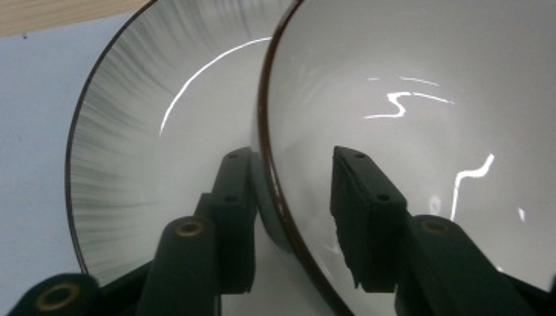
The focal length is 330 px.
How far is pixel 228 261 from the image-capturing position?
2.90 inches

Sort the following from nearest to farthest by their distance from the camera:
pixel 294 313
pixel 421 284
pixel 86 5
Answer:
pixel 421 284 → pixel 294 313 → pixel 86 5

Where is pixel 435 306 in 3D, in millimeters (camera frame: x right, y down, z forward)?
(25, 23, 53)

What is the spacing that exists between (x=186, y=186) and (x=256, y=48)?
71 mm

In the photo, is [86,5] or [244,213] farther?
[86,5]

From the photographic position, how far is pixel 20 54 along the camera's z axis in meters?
0.138

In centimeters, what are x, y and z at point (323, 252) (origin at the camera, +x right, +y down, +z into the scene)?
(1.8, 3.6, 12.9)

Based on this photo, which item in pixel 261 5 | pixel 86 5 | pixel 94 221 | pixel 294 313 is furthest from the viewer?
pixel 86 5

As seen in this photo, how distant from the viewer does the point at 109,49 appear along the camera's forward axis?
0.113m

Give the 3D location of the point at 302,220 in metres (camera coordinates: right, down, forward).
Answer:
(0.010, 0.025, 0.134)

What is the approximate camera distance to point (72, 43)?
14.5 centimetres

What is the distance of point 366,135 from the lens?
0.148 m

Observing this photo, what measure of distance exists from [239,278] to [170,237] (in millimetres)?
20

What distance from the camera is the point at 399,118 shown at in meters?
0.146

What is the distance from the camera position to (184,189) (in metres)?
0.127

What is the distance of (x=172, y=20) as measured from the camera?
13.0cm

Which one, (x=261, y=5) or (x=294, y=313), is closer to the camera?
(x=294, y=313)

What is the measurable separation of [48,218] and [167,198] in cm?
4.4

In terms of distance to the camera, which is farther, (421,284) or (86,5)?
(86,5)

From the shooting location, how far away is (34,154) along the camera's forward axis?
125 mm

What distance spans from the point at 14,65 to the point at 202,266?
14.0cm

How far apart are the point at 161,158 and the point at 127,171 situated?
0.55 inches
